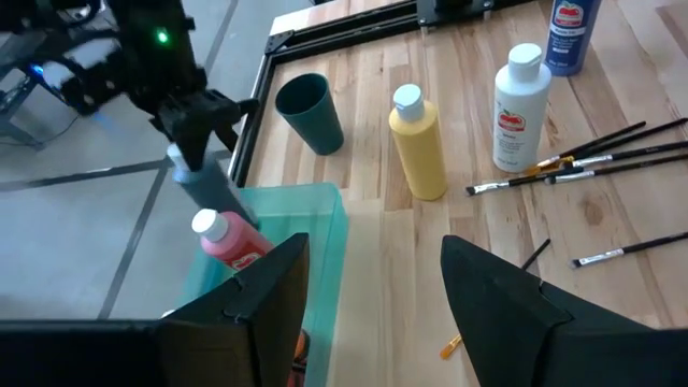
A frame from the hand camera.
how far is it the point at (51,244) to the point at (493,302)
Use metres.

2.699 m

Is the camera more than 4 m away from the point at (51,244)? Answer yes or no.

no

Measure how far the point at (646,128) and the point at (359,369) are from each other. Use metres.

0.436 m

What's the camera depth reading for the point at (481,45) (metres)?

0.567 m

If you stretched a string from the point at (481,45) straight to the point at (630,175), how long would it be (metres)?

0.304 m

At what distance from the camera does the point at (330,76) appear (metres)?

0.651 m

